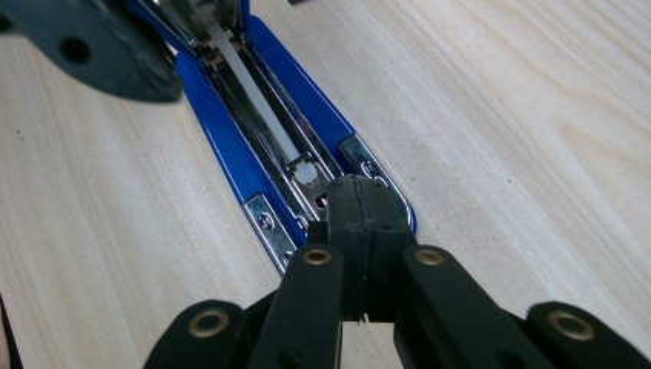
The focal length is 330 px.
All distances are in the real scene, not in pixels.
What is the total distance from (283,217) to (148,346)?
0.07 meters

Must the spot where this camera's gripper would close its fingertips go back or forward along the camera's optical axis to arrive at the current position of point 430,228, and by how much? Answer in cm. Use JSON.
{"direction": "forward", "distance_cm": 2.3}

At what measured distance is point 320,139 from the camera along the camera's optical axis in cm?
12.8

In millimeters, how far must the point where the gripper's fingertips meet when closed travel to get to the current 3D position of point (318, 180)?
15

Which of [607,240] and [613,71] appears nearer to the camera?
[607,240]

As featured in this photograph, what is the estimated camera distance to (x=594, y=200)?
0.443 ft

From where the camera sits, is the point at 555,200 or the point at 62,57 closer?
the point at 62,57

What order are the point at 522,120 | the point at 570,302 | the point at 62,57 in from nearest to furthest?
the point at 62,57 → the point at 570,302 → the point at 522,120

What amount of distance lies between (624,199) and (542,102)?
0.167 feet

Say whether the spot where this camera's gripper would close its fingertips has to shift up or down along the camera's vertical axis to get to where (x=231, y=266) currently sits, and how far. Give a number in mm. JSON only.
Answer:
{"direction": "down", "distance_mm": 27}

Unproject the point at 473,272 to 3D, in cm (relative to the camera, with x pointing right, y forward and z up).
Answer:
(5.8, 13.0, -3.5)

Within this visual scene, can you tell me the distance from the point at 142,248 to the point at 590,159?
0.636 ft

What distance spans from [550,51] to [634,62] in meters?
0.04

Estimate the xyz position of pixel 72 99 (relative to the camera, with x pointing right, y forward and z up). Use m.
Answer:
(-0.126, 0.165, 0.042)

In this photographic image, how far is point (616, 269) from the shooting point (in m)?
0.13

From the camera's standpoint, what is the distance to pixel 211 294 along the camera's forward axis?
0.13 meters

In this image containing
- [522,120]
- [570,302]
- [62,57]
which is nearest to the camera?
[62,57]

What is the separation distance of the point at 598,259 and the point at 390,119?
0.324 ft

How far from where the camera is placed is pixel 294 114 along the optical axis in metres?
0.13

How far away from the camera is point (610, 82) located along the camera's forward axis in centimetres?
14.9

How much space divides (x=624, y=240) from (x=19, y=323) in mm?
245

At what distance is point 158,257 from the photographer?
14.0 cm

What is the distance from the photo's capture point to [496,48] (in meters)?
0.16

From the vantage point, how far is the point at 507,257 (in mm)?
131

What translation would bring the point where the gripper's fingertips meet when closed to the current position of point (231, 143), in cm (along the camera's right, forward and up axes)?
(-4.7, 2.5, 2.3)

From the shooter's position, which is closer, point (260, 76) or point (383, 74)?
point (260, 76)

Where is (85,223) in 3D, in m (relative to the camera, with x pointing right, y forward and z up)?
(-0.106, 0.146, -0.017)
